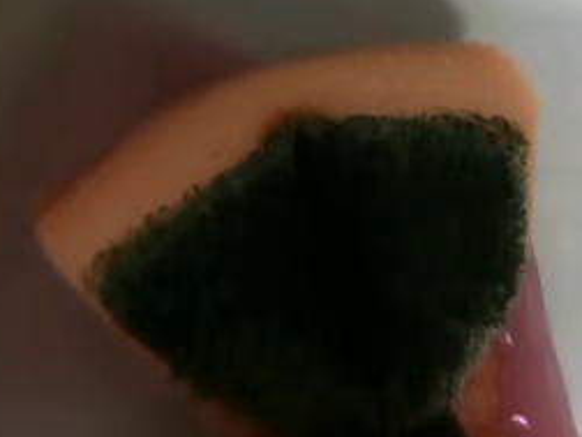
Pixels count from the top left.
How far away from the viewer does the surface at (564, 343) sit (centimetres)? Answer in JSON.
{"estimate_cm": 10.7}
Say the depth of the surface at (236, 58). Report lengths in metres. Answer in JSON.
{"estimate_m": 0.107}
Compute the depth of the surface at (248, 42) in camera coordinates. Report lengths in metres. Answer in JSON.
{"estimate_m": 0.107}
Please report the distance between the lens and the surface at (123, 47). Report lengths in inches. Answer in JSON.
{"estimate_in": 4.3}
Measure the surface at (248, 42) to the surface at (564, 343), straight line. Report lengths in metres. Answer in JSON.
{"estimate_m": 0.063}
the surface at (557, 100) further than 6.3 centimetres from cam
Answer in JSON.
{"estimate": true}
